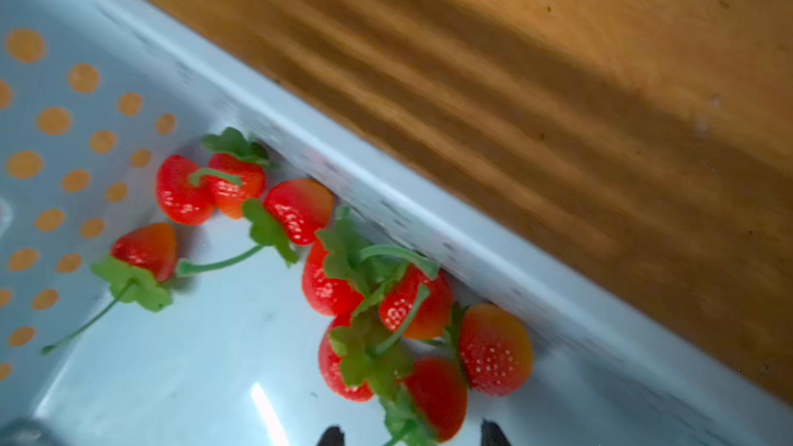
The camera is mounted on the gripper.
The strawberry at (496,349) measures 2.3 centimetres across.
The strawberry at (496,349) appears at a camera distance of 12.4 centimetres.
